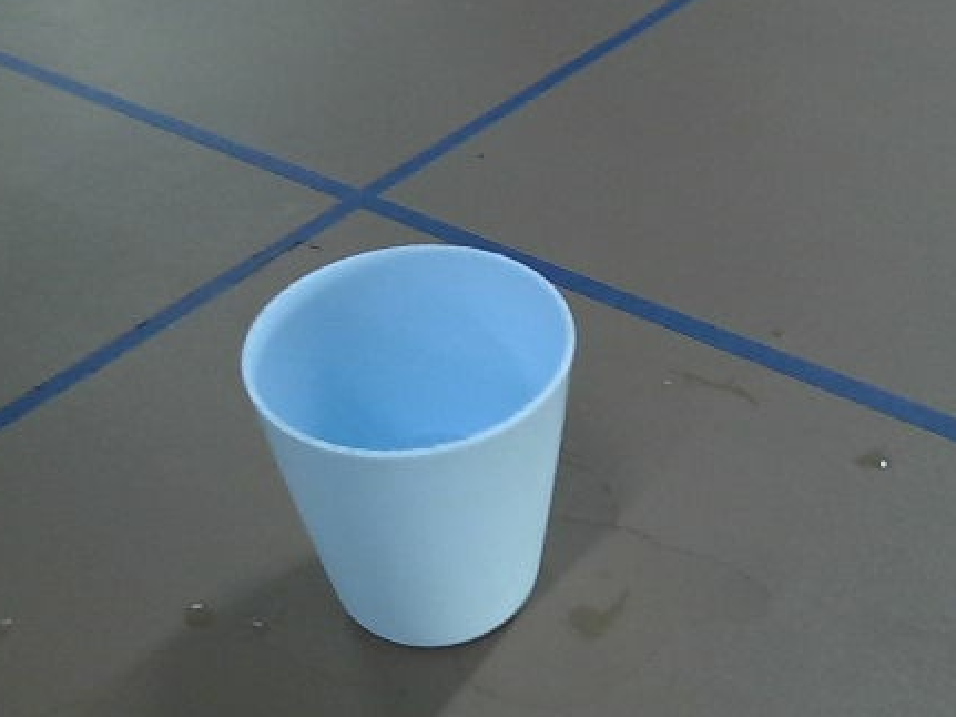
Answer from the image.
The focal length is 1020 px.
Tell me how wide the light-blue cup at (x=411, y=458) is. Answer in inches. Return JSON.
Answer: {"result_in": 2.7}
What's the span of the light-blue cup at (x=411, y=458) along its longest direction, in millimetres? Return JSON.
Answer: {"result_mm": 100}
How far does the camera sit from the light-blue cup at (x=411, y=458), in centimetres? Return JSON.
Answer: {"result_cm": 21.1}
